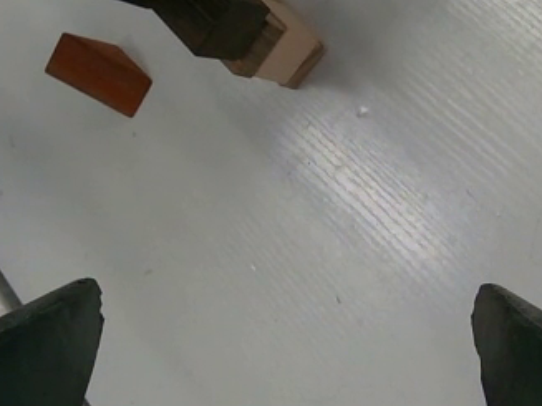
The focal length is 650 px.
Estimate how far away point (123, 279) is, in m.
0.43
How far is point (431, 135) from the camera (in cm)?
31.6
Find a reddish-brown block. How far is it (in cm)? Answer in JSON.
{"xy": [98, 68], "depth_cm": 39.6}
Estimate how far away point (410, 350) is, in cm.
32.6
